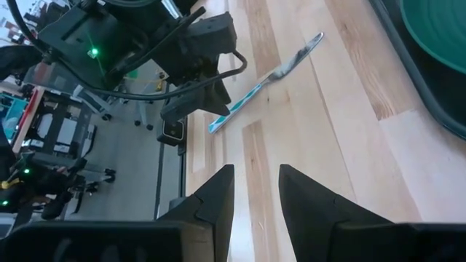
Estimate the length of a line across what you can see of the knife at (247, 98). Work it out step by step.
Actual size ≈ 23.2 cm
Endpoints: (208, 130), (321, 39)
Apparent size = √((321 − 208)² + (130 − 39)²) = 145 px
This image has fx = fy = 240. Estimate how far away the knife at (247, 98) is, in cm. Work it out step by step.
Depth = focal length × actual size / apparent size = 240 × 23.2 / 145 = 38.4 cm
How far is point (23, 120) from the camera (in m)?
2.466
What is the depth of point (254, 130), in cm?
35.3
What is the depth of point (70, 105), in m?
3.503
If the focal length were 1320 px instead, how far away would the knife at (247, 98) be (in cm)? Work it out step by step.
Depth = focal length × actual size / apparent size = 1320 × 23.2 / 145 = 211.2 cm
